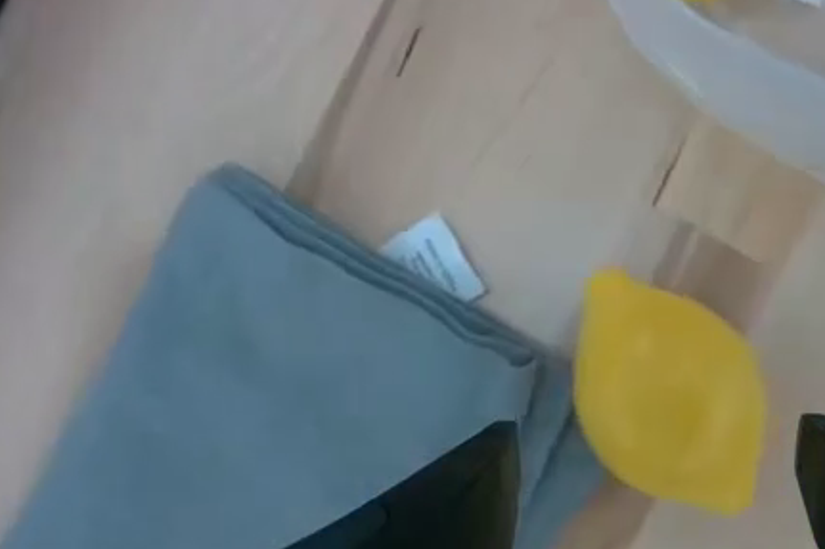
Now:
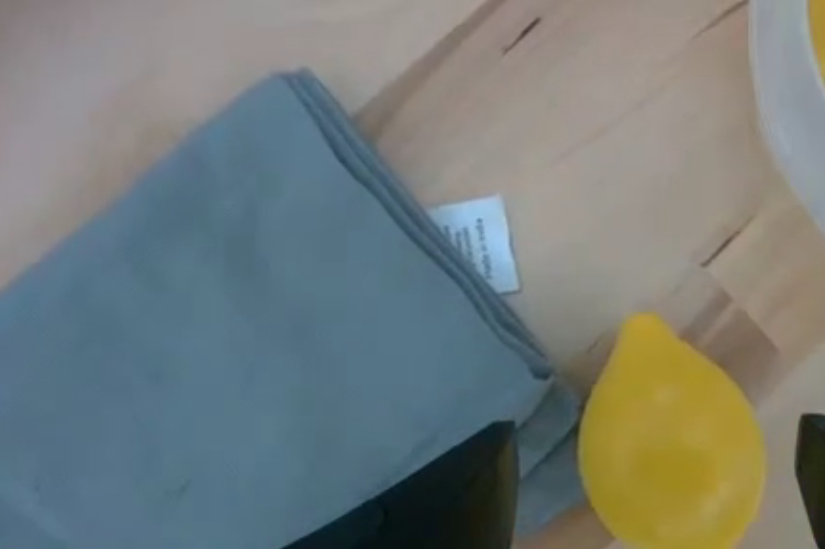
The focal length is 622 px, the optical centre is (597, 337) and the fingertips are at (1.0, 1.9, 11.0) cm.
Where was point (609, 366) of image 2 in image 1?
[583, 332]
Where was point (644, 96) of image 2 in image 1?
[538, 68]
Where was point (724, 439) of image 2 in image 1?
[715, 368]
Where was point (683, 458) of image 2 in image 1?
[678, 397]
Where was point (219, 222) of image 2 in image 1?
[203, 327]
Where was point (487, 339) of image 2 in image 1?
[461, 347]
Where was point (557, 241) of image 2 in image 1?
[506, 234]
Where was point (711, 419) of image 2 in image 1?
[696, 354]
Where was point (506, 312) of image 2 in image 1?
[477, 316]
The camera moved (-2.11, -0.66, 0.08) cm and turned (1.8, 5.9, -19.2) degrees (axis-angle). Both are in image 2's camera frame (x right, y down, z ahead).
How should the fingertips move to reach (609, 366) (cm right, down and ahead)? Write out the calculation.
Match in image 1: (583, 332)
Lens distortion: small
Without the rotation = (583, 332) rotated by (-1.8, -5.9, 19.2) degrees = (519, 336)
Disparity in x = 519 − 609 = -90 px
Pixels from centre = 519 − 597 = -78 px
Depth = (focal length × move right − pixels from centre × move ahead) ÷ disparity = (622 × (-2.11) − (-78) × 0.08) ÷ (-90) = (-1312.42 − (-6.24)) ÷ (-90) = -1306.18 ÷ (-90) = 14.5 cm
Right of the camera = (x − centre x) × depth ÷ focal length = (609 − 597) × 14.5 ÷ 622 = 0.3 cm
Down from the camera = (y − centre y) × depth ÷ focal length = (366 − 337) × 14.5 ÷ 622 = 0.7 cm
Offset = (right, down, depth) − fingertips = (0.3, 0.7, 14.5) − (1.0, 1.9, 11.0) = (-0.7, -1.2, 3.5) cm
Is that point where the fingertips would close? no
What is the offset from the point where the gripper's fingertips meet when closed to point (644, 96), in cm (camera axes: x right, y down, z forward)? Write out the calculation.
Match in image 1: (538, 68)
Lens distortion: small
Without the rotation = (538, 68) rotated by (-1.8, -5.9, 19.2) degrees = (564, 74)
Disparity in x = 564 − 644 = -80 px
Pixels from centre = 564 − 597 = -33 px
Depth = (focal length × move right − pixels from centre × move ahead) ÷ disparity = (622 × (-2.11) − (-33) × 0.08) ÷ (-80) = (-1312.42 − (-2.64)) ÷ (-80) = -1309.78 ÷ (-80) = 16.4 cm
Right of the camera = (x − centre x) × depth ÷ focal length = (644 − 597) × 16.4 ÷ 622 = 1.2 cm
Down from the camera = (y − centre y) × depth ÷ focal length = (96 − 337) × 16.4 ÷ 622 = -6.4 cm
Offset = (right, down, depth) − fingertips = (1.2, -6.4, 16.4) − (1.0, 1.9, 11.0) = (0.2, -8.3, 5.4) cm
Is that point where the fingertips would close? no
